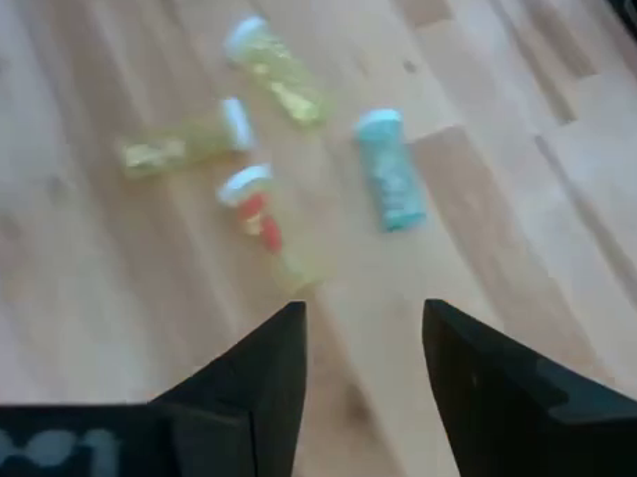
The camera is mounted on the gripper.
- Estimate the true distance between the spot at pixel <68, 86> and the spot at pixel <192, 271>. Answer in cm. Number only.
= 11.7
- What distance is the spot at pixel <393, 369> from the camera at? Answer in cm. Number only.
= 22.5
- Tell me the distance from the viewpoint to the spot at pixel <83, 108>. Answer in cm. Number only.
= 23.3
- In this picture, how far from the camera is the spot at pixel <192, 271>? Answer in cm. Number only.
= 21.9
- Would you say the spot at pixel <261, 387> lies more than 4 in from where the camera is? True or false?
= False
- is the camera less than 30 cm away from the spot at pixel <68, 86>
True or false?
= True
